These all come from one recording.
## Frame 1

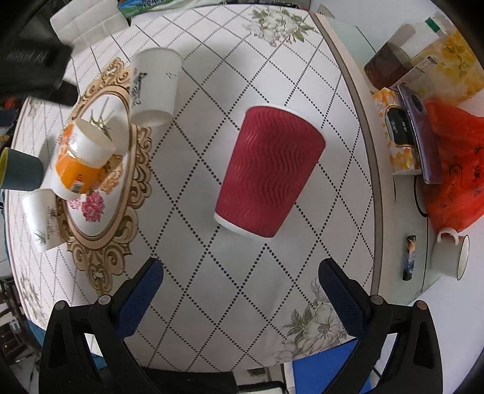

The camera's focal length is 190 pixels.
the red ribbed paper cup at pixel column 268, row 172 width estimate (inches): 2.7
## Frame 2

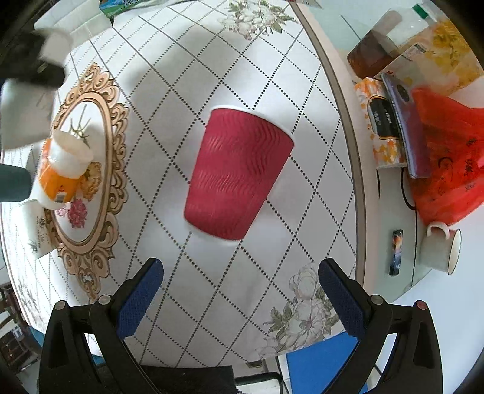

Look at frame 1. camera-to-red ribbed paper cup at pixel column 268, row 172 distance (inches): 5.6
